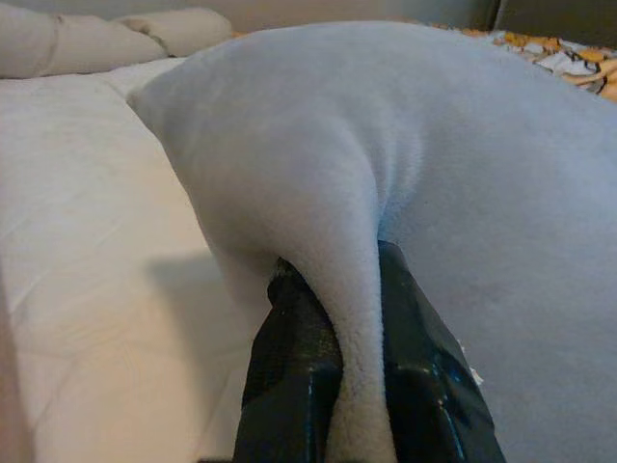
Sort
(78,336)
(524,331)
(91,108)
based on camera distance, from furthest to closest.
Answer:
(91,108)
(78,336)
(524,331)

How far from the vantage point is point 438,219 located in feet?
0.345

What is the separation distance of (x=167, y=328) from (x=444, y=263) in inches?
11.93

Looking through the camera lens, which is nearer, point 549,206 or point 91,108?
point 549,206

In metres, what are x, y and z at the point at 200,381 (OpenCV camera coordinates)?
(-0.087, 0.115, 0.303)

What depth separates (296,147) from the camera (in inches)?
3.60

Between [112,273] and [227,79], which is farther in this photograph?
[112,273]

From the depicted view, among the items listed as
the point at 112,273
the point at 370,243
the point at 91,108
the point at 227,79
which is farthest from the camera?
the point at 91,108

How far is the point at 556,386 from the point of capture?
0.087 meters

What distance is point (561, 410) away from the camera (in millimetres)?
84

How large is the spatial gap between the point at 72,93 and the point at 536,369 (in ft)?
3.380

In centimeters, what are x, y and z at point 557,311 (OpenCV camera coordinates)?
(6.0, 1.9, 9.6)

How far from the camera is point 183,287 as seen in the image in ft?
1.266

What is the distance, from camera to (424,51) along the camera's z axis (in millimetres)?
131

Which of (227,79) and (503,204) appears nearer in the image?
(503,204)

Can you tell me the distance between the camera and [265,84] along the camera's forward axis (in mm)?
126

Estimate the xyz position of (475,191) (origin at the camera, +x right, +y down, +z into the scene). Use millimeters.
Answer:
(45, -11, 110)

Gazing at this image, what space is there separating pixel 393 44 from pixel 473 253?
7.6 centimetres

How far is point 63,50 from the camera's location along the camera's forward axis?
0.943 m

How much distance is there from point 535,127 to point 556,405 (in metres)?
0.082

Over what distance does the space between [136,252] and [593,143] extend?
1.384 feet

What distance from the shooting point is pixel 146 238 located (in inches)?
17.84

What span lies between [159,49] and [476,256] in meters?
1.198
